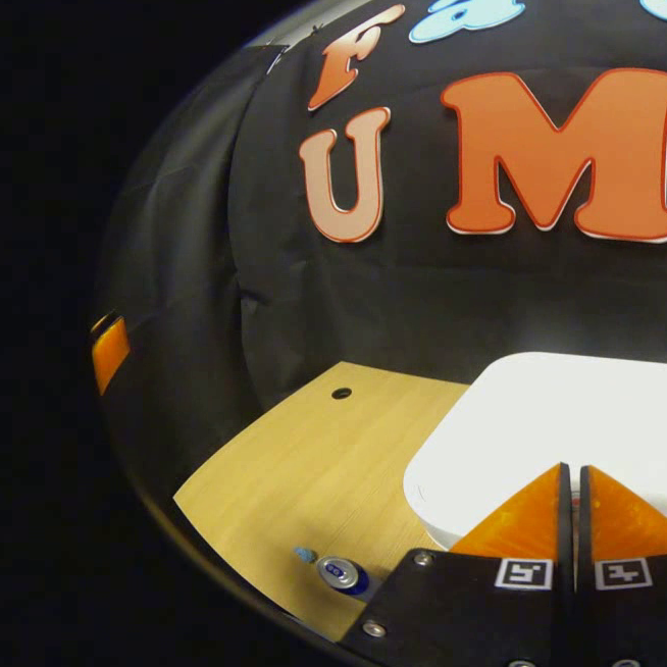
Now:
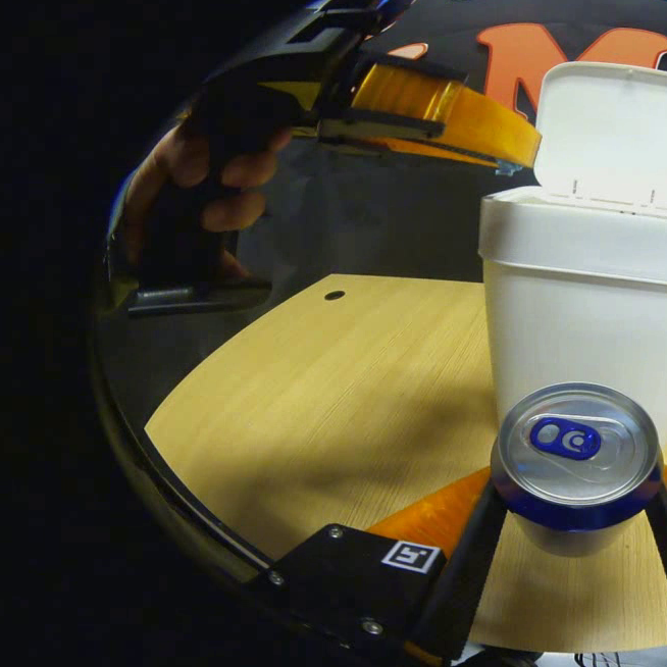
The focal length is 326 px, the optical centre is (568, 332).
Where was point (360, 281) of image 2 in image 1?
[368, 376]
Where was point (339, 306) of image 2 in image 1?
[346, 407]
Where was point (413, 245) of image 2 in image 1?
[415, 346]
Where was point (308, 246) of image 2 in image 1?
[312, 334]
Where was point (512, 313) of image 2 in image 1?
hidden
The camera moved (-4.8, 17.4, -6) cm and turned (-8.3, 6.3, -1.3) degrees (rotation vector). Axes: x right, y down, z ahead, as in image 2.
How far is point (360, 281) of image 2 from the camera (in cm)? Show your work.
Same point in image 1: (368, 376)
Lens distortion: too large to triangulate
Estimated depth ≈ 74.9 cm
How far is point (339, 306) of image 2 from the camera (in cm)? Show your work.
Same point in image 1: (346, 407)
Lens distortion: too large to triangulate
Estimated depth ≈ 62.0 cm
